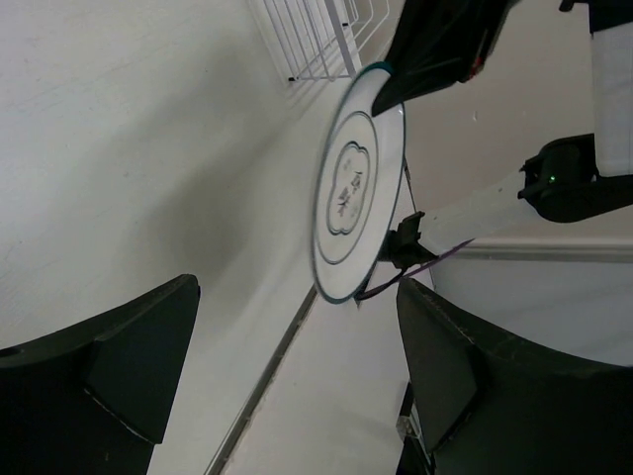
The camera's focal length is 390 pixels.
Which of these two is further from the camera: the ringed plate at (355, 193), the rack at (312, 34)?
Of the ringed plate at (355, 193) and the rack at (312, 34), the one farther from the camera is the rack.
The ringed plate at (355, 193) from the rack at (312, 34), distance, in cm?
The distance of the ringed plate at (355, 193) from the rack at (312, 34) is about 42.8 centimetres.
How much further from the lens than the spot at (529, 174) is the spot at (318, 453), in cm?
The spot at (318, 453) is more remote from the camera than the spot at (529, 174) by 11.3 centimetres.
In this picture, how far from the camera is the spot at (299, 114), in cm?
The range from the camera to the spot at (299, 114) is 59.0 centimetres.
